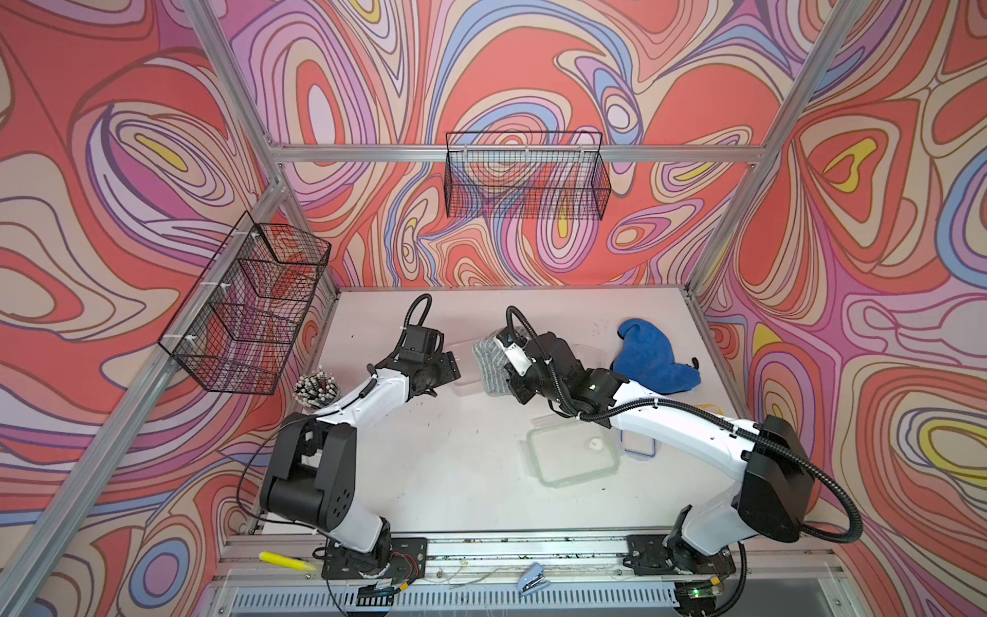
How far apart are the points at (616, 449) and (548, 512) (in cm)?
21.2
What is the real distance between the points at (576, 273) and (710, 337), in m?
0.453
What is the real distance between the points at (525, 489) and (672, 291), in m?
0.807
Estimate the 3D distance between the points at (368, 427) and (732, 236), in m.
1.081
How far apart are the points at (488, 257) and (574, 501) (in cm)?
72.1
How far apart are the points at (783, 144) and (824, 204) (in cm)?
21.2
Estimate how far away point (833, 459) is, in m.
0.750
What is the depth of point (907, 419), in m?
0.609
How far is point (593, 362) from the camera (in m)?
1.039
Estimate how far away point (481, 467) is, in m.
0.877
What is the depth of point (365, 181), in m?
0.983
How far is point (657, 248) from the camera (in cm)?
115.1
